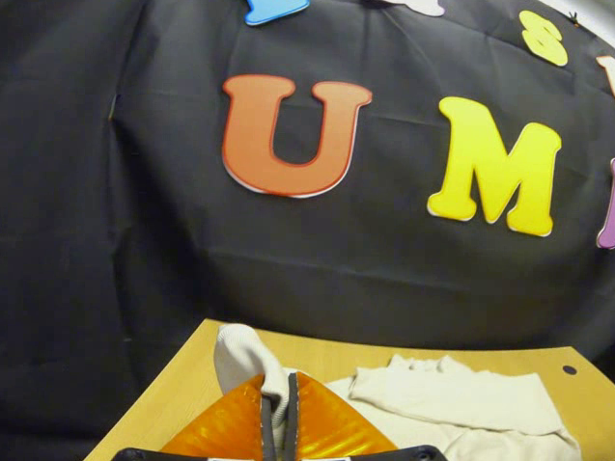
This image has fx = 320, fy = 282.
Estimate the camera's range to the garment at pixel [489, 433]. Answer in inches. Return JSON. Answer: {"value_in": 13.4}
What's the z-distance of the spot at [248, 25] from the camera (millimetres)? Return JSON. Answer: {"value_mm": 602}
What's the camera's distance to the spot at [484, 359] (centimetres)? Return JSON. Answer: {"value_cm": 60.5}
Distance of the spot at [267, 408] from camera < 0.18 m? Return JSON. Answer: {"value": true}
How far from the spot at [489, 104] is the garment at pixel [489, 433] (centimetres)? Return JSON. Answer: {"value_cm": 78.4}
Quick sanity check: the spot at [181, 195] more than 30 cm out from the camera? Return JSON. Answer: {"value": true}
